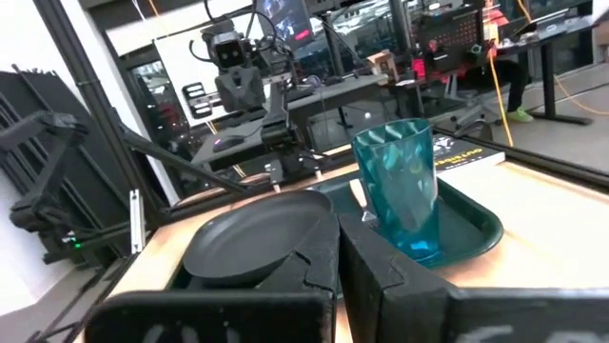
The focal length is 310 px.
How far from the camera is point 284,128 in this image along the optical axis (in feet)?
2.347

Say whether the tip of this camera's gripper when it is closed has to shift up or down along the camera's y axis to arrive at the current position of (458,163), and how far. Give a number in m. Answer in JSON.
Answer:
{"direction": "up", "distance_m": 0.034}

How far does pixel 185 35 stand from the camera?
2.763 metres

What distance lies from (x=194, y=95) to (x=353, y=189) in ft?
1.096

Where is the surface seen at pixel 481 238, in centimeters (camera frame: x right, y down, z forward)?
(21.0, 8.1, 37.7)

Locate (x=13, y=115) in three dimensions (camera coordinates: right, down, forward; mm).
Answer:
(-2102, -402, 2189)

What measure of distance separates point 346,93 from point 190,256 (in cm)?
81.1

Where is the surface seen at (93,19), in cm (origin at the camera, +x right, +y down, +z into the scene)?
(-196.6, -139.2, 280.3)

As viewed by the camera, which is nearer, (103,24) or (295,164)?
(295,164)

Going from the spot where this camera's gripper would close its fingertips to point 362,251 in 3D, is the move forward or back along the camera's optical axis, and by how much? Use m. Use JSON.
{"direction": "back", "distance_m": 0.033}

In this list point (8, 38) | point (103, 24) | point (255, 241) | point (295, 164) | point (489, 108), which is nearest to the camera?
point (255, 241)

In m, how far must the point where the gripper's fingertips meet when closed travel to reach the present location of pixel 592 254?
0.346

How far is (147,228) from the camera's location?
2.455ft

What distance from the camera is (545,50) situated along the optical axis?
2.751m

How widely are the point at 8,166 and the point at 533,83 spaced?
194.20 inches

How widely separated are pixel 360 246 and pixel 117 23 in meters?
3.521

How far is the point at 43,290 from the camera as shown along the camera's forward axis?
94.58 inches

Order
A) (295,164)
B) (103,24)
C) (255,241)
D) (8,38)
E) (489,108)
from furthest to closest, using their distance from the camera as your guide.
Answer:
(489,108) → (103,24) → (8,38) → (295,164) → (255,241)

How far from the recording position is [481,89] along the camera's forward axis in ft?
9.604

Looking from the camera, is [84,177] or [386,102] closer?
[84,177]

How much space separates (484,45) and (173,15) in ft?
8.410

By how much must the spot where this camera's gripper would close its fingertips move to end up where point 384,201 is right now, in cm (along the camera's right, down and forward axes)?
(7.4, 1.4, 23.9)

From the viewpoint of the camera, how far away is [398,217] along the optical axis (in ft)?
1.149

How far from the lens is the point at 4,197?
2.253m

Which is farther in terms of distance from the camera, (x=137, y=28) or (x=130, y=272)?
(x=137, y=28)

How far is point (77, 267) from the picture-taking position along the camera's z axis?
2700 millimetres

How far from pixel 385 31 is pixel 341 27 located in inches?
19.54
